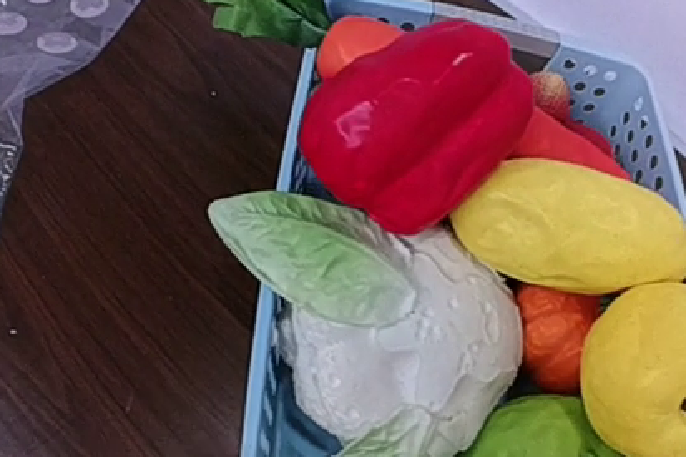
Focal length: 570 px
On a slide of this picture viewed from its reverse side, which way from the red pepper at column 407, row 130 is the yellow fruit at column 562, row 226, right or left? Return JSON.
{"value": "left"}
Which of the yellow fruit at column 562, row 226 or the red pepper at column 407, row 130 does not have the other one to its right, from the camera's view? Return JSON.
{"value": "the yellow fruit"}
